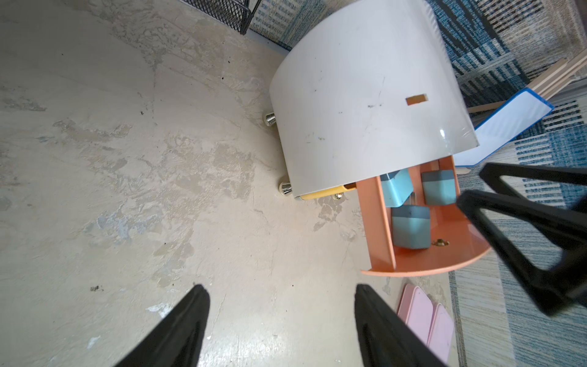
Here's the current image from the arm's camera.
Please estimate how far the pulled-out peach-orange drawer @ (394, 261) lies ahead of the gripper tips along its pointing axis.
Options: 5 inches | 3 inches | 1 inch | 2 inches
3 inches

I need to center on the pulled-out peach-orange drawer. Shift left or right?
Options: left | right
right

